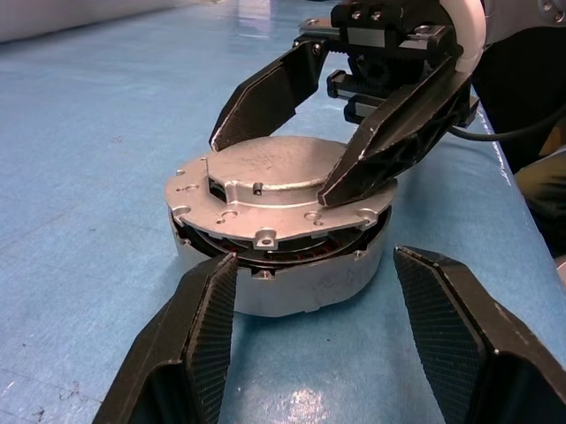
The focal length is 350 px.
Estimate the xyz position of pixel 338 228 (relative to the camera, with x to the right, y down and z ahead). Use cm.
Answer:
(1.7, 0.4, 10.9)

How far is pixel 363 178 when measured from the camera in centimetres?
11.3

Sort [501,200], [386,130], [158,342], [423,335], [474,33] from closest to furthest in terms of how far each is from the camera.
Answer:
[158,342]
[423,335]
[386,130]
[474,33]
[501,200]

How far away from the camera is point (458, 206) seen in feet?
0.678

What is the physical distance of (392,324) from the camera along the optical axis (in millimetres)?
141

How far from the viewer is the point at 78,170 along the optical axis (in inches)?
8.61

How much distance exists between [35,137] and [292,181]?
0.228m

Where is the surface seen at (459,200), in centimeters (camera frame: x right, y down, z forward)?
(10.7, -0.9, 21.0)

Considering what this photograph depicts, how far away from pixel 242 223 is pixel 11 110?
11.12 inches

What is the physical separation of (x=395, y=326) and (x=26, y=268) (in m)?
0.165

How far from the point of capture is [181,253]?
0.126 meters

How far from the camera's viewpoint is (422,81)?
4.83 inches

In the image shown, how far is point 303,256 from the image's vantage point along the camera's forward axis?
0.370ft

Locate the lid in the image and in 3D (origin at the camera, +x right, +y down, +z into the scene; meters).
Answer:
(266, 172), at (-0.006, -0.015, 0.126)

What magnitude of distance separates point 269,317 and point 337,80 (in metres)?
0.118

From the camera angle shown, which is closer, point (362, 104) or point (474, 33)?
point (474, 33)

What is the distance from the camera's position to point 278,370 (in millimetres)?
125

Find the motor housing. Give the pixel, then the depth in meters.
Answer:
(301, 283), 0.117 meters

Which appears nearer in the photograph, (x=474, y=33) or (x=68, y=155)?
(x=474, y=33)
